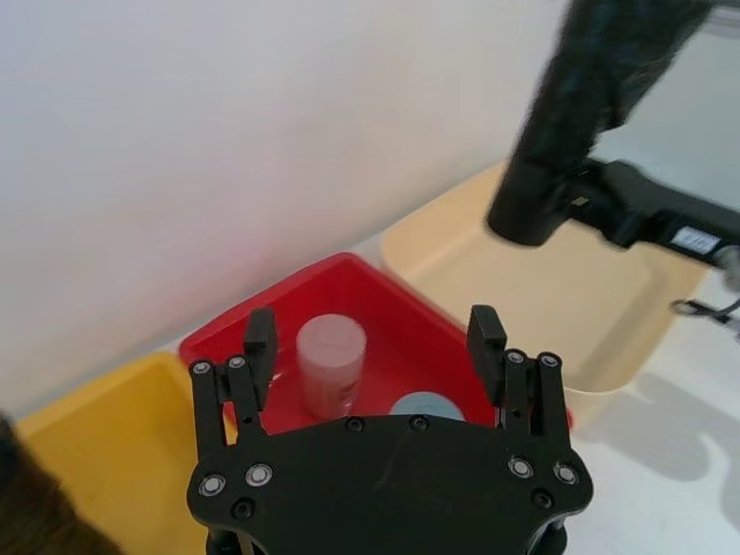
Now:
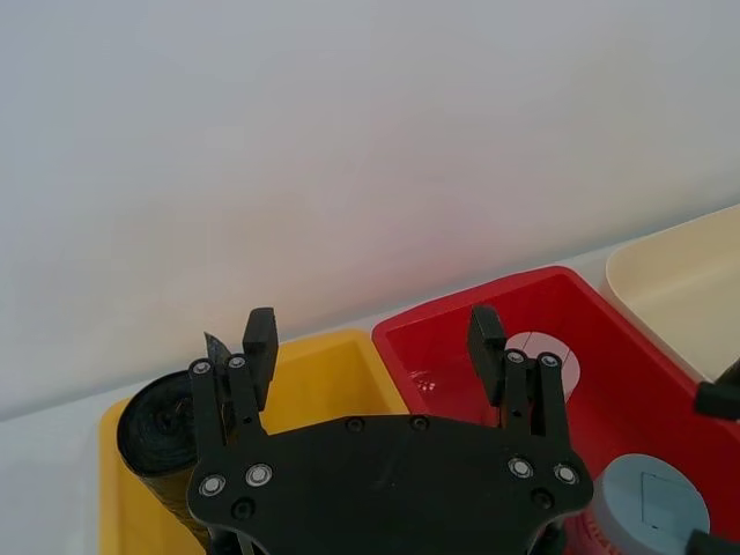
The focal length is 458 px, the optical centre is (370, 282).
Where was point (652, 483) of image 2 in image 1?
[425, 412]
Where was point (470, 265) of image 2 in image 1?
[271, 267]
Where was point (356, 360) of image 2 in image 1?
[167, 380]
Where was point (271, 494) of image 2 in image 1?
on the gripper
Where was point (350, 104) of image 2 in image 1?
[105, 134]
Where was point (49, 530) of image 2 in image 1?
out of view
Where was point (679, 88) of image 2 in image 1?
[410, 91]
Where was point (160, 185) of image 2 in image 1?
out of view
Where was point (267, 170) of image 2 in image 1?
[24, 211]
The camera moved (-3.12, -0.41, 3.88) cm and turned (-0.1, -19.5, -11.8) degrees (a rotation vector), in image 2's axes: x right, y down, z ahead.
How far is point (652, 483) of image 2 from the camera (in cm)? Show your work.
In image 1: (425, 412)
Lens distortion: small
With the camera's turn undone = (425, 412) rotated by (0.1, 19.5, 11.8) degrees = (563, 450)
Disparity in x = 563 - 652 = -89 px
Pixels from centre = 563 - 370 = 193 px
Depth = (focal length * move right - pixels from centre * move ahead) / disparity = (458 * (-3.12) - 193 * 3.88) / (-89) = (-1428.96 - 748.84) / (-89) = -2177.8 / (-89) = 24.5 cm
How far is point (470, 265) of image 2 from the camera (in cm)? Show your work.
In image 1: (271, 267)
Lens distortion: small
With the camera's turn undone = (271, 267) rotated by (0.1, 19.5, 11.8) degrees = (433, 263)
Disparity in x = 433 - 470 = -37 px
Pixels from centre = 433 - 370 = 63 px
Depth = (focal length * move right - pixels from centre * move ahead) / disparity = (458 * (-3.12) - 63 * 3.88) / (-37) = (-1428.96 - 244.44) / (-37) = -1673.4 / (-37) = 45.2 cm
